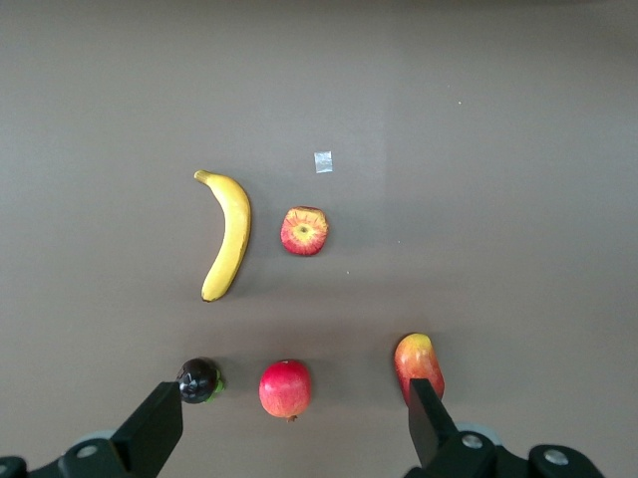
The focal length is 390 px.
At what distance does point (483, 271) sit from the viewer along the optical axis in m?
0.585

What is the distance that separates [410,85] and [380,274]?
281 mm

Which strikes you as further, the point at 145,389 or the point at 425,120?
the point at 145,389

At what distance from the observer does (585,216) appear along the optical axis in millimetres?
577

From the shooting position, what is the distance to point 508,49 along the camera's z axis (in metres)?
0.553

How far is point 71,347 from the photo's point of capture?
1.961ft

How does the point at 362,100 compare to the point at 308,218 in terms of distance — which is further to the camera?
the point at 362,100

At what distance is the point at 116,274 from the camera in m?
0.586

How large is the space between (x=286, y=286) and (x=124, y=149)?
0.314m

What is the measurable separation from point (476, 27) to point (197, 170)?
45.3 cm

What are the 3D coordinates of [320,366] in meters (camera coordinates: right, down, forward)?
(-0.002, 0.193, 0.602)

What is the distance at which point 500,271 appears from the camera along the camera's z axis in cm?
58.5

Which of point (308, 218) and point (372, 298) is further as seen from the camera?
point (372, 298)

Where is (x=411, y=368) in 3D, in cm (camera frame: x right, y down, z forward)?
(12.7, 17.9, 54.9)

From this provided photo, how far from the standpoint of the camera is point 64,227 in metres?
0.579

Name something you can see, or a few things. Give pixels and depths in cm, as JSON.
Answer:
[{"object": "banana", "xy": [228, 232], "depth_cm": 54.6}]

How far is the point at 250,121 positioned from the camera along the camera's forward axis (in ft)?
1.848

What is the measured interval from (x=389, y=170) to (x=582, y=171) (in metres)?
0.289
